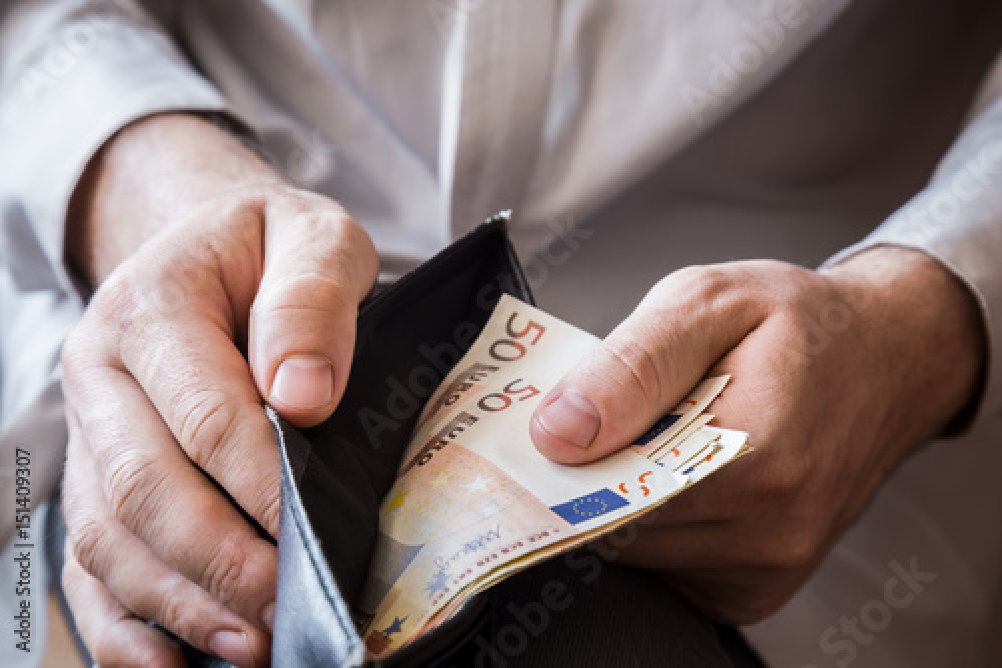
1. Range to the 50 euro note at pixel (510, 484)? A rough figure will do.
31 centimetres.
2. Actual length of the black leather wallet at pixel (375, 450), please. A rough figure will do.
13 centimetres.
